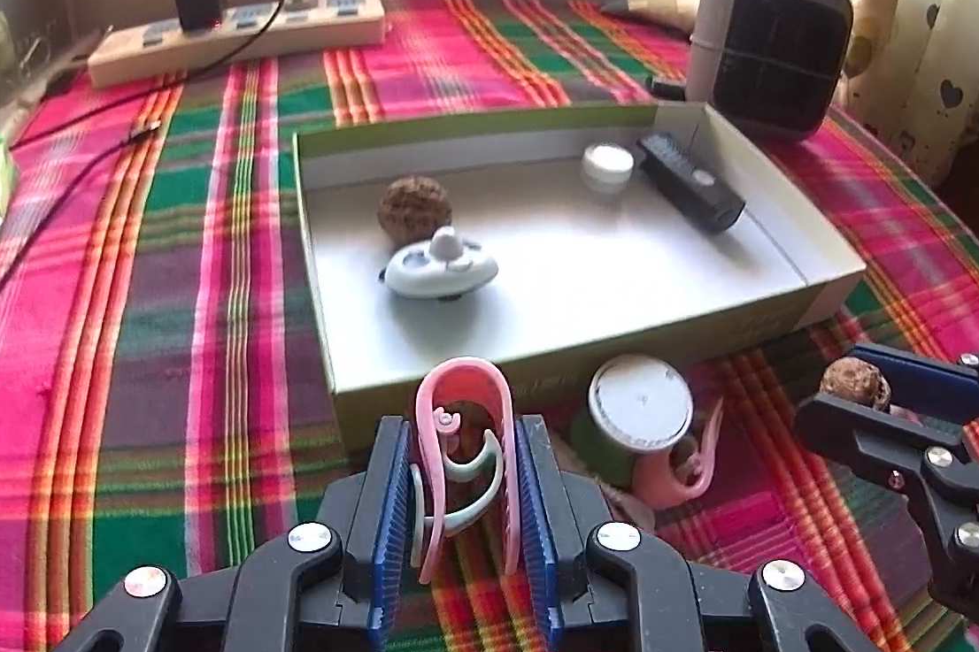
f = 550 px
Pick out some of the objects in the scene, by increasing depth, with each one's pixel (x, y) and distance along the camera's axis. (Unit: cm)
1. white round cap: [641, 403]; 16.0 cm
2. white game controller: [447, 264]; 20.4 cm
3. shallow white box: [585, 279]; 23.6 cm
4. white round cap: [606, 168]; 26.5 cm

